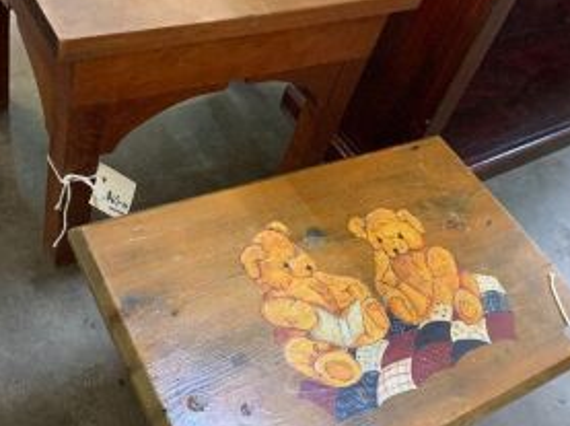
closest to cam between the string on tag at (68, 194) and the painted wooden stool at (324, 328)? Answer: painted wooden stool
